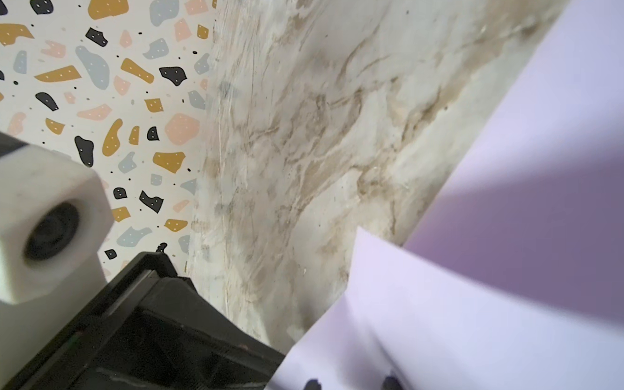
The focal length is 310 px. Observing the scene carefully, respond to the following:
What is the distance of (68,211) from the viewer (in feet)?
0.364

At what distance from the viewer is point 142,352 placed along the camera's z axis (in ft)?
0.486

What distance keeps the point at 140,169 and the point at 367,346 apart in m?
0.651

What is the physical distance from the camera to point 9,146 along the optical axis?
103 mm

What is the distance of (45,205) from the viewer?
0.100 m

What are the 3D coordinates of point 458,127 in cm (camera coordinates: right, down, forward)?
(4.0, -1.7, 8.2)

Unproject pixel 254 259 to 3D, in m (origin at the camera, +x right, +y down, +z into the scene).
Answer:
(-0.041, 0.046, 0.238)

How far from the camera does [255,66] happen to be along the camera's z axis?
0.292 m

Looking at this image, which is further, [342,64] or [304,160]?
[304,160]

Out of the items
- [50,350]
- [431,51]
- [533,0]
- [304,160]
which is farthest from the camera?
[304,160]

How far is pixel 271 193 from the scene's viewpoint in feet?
0.713

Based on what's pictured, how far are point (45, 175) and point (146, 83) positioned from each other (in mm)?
597

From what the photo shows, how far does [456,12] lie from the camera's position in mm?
88

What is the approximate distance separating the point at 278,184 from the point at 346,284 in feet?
0.326

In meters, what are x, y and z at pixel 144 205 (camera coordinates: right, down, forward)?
(-0.322, 0.022, 0.662)

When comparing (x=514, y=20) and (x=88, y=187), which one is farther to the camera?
(x=88, y=187)

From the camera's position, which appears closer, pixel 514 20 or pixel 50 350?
pixel 514 20

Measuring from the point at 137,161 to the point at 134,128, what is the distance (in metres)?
0.056

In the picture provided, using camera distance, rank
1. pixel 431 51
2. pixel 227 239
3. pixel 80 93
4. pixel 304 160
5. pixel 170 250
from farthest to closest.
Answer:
pixel 170 250
pixel 80 93
pixel 227 239
pixel 304 160
pixel 431 51

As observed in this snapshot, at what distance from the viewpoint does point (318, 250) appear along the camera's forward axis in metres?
0.147

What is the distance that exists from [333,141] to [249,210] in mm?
138

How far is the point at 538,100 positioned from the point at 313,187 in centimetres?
10.9

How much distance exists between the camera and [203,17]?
25.26 inches
